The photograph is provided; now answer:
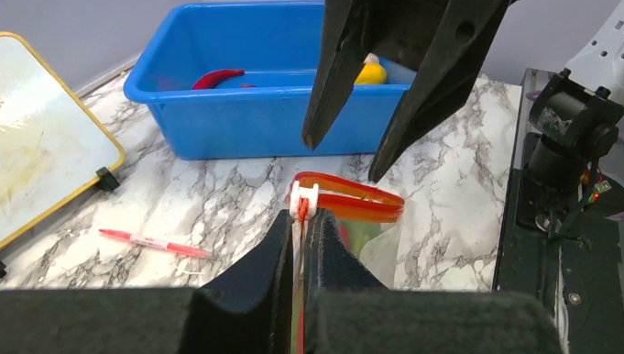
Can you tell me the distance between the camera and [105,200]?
0.519 meters

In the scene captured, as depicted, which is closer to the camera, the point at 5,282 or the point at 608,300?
the point at 608,300

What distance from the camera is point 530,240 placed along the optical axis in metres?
0.454

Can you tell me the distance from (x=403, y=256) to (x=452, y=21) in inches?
12.74

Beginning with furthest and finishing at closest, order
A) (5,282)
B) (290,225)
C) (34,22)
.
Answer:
(34,22)
(5,282)
(290,225)

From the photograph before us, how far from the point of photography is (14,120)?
0.474 meters

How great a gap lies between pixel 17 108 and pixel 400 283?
1.610 feet

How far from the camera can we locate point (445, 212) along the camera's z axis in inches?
19.38

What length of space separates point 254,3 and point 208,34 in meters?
0.100

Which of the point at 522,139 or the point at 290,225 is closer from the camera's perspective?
the point at 290,225

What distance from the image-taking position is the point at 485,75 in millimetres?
750

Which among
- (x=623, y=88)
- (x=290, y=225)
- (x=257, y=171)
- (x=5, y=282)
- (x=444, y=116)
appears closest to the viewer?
(x=290, y=225)

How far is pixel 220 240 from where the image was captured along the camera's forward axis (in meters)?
0.468

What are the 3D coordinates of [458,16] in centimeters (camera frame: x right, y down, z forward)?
(6.2, -6.7, 16.3)

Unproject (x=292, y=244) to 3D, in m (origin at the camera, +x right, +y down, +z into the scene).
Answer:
(-0.005, 0.018, 0.110)

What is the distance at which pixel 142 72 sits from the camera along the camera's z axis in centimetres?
50.9

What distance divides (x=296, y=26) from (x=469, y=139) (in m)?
0.358

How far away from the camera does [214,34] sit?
0.708m

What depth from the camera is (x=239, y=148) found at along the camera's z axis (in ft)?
1.810

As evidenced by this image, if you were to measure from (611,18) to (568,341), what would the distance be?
32.8 centimetres

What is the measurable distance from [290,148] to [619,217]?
1.404ft

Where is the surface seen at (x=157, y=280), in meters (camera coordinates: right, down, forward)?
(-0.166, 0.110, 0.431)

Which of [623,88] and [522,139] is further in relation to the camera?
[522,139]
